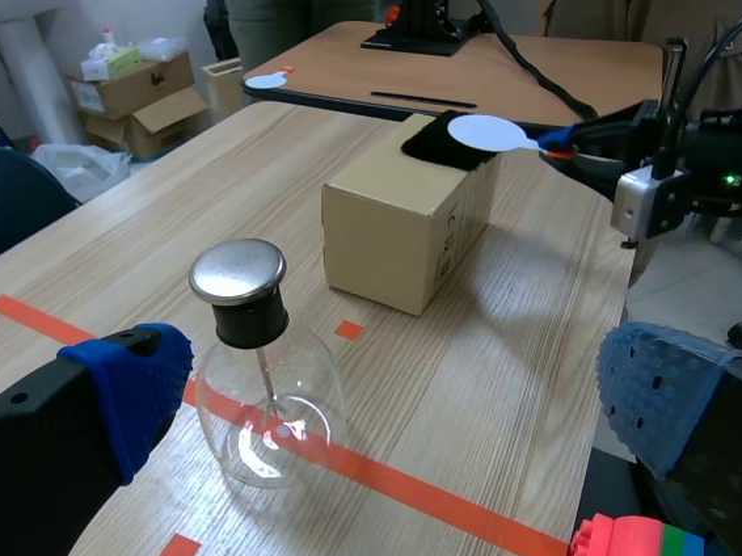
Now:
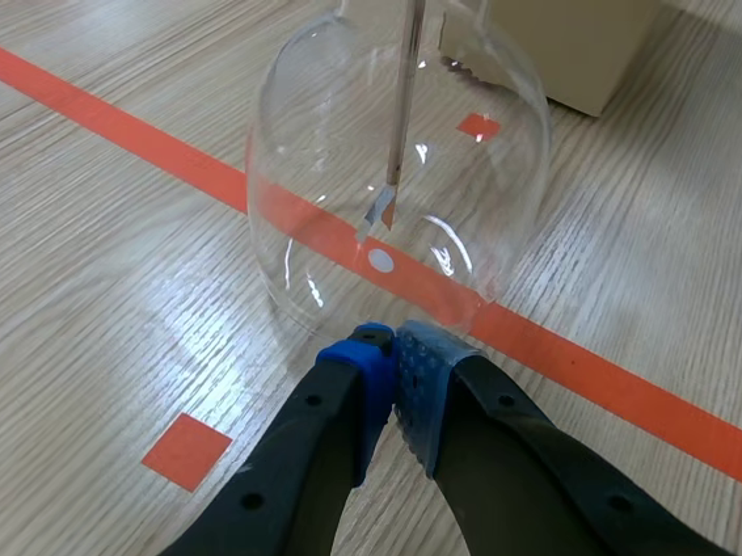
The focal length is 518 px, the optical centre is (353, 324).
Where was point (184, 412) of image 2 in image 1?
[176, 532]
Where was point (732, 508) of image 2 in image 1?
[464, 549]
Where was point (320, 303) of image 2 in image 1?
[247, 463]
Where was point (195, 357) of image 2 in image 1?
[181, 501]
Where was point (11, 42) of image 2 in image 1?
[64, 314]
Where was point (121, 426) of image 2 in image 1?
[143, 544]
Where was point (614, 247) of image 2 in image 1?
[420, 403]
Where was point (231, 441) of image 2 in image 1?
[201, 545]
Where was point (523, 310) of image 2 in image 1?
[362, 450]
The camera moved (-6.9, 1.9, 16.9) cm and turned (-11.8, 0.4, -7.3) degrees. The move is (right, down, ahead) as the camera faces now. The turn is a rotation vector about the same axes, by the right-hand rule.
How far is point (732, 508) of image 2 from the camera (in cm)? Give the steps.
In image 1: (464, 549)
Lens distortion: small
With the camera's turn undone = (464, 549) rotated by (11.8, -0.4, 7.3) degrees = (432, 442)
Parallax in x = 432 - 732 = -300 px
Pixels from centre = 432 - 353 = 79 px
Depth = (focal length · move right - pixels from centre · move ahead) / parallax = (518 · (-6.9) - 79 · 16.9) / (-300) = (-3574.2 - 1335.1) / (-300) = -4909.3 / (-300) = 16.4 cm
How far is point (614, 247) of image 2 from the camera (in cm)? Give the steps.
In image 1: (420, 403)
Lens distortion: small
With the camera's turn undone = (420, 403) rotated by (11.8, -0.4, 7.3) degrees = (412, 303)
Parallax in x = 412 - 614 = -202 px
Pixels from centre = 412 - 353 = 59 px
Depth = (focal length · move right - pixels from centre · move ahead) / parallax = (518 · (-6.9) - 59 · 16.9) / (-202) = (-3574.2 - 997.1) / (-202) = -4571.3 / (-202) = 22.6 cm
